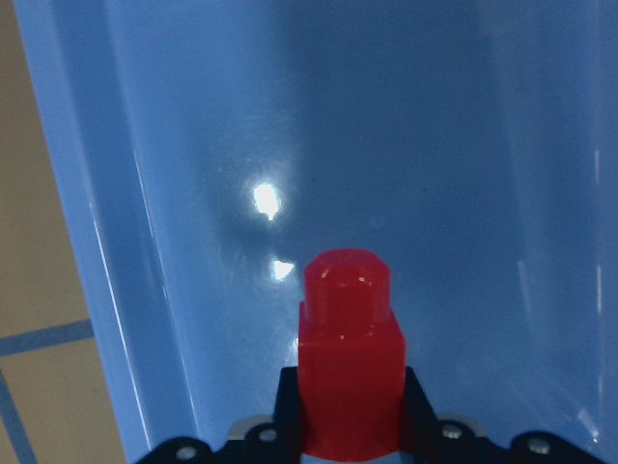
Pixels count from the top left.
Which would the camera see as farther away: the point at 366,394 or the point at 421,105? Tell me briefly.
My answer is the point at 421,105.
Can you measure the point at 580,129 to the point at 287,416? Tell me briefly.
Best guess: 18.8 centimeters.
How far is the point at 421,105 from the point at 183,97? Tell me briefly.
Roughly 10.9 centimeters in a straight line.
